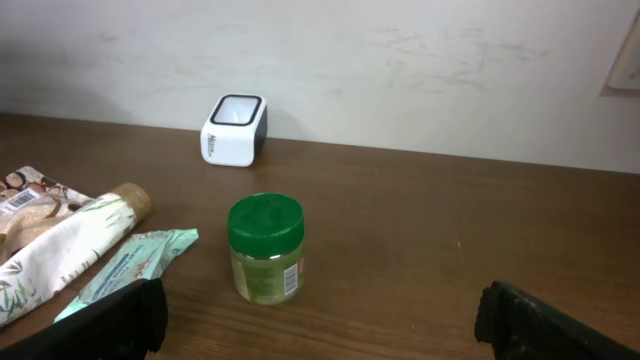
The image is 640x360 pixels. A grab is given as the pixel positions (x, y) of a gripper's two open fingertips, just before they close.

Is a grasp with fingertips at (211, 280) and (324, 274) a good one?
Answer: No

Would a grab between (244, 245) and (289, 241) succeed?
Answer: No

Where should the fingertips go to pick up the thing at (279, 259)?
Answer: [[218, 245], [314, 236]]

